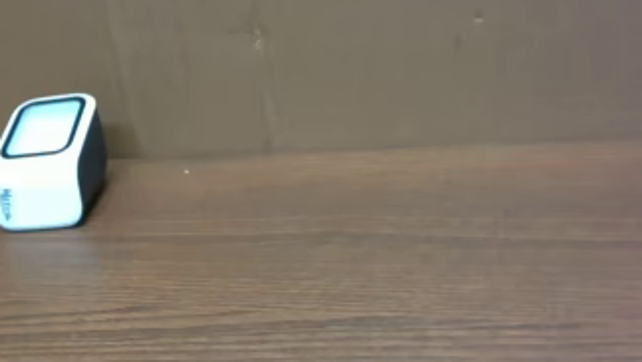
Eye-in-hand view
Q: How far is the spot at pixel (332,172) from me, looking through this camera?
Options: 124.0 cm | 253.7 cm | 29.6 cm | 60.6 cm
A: 60.6 cm
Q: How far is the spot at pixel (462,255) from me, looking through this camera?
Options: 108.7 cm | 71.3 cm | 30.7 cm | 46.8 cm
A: 46.8 cm
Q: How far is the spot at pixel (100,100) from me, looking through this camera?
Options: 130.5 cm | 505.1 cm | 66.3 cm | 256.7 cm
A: 66.3 cm
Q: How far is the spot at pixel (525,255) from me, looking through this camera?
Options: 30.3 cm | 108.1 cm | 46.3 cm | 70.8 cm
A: 46.3 cm
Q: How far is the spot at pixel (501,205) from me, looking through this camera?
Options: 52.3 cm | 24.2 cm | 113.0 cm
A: 52.3 cm
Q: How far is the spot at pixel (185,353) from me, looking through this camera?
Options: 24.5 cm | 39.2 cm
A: 39.2 cm
